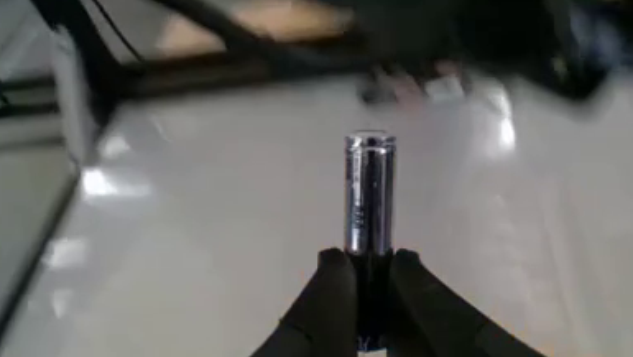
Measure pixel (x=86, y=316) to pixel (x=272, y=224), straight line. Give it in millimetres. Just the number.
173
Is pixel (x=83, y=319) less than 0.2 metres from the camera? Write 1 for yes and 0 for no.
0
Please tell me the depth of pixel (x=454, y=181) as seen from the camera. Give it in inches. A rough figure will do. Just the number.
18
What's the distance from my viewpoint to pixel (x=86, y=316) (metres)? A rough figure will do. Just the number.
0.44
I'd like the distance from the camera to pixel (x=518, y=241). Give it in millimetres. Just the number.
395
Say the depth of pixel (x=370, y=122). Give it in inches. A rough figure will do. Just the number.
21
